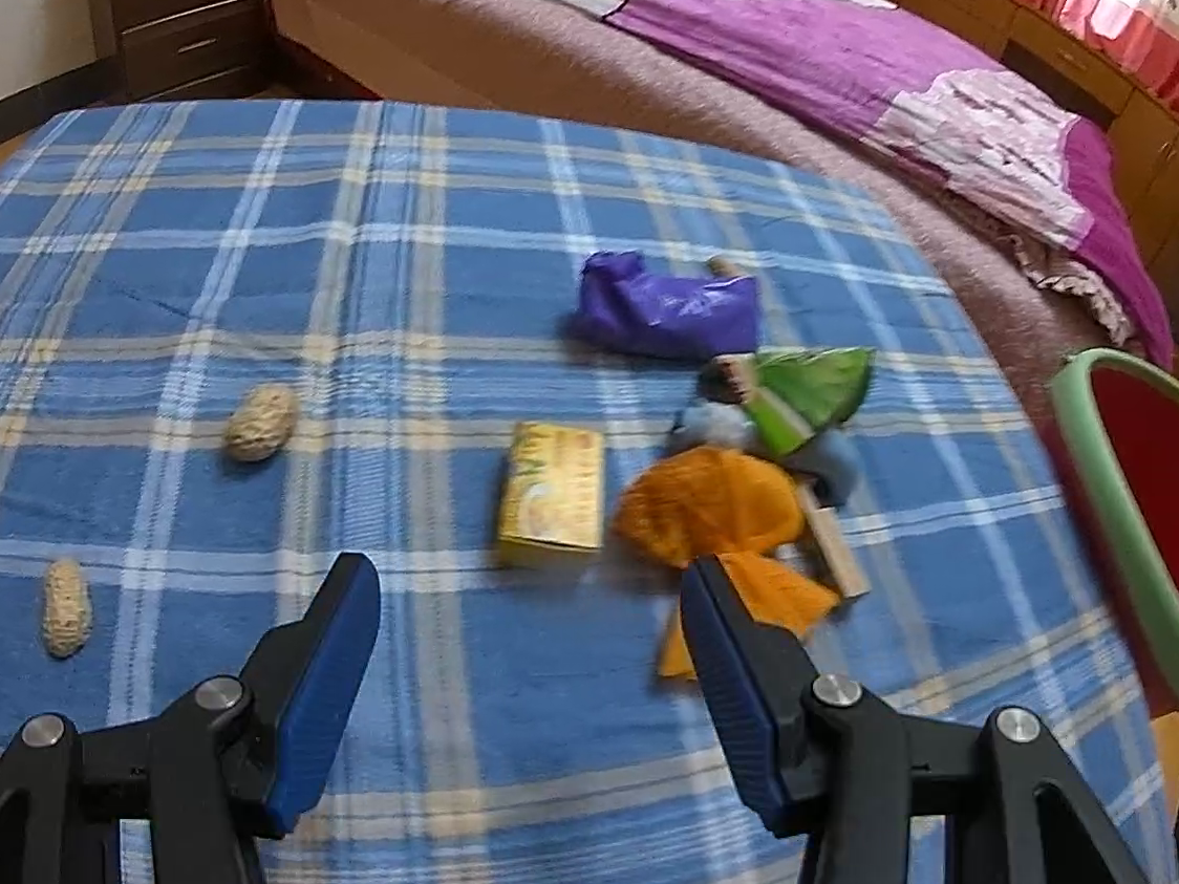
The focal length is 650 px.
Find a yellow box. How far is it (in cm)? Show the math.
Pixel: (551, 481)
Opposite edges: (500, 490), (606, 495)
Size in the image = √((606 - 500)² + (495 - 490)²) = 106 px
True size ≈ 3.0 cm
Distance from the camera = focal length × true size / size in the image = 650 × 3.0 / 106 = 18.4 cm
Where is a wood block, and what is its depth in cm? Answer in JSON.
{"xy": [837, 552], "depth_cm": 18.8}
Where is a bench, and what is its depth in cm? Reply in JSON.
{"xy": [147, 254], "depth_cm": 23.3}
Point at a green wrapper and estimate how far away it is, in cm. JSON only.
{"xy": [812, 390], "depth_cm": 19.7}
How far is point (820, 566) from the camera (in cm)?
18.8
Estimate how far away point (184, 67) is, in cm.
125.0
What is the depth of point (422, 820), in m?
0.13
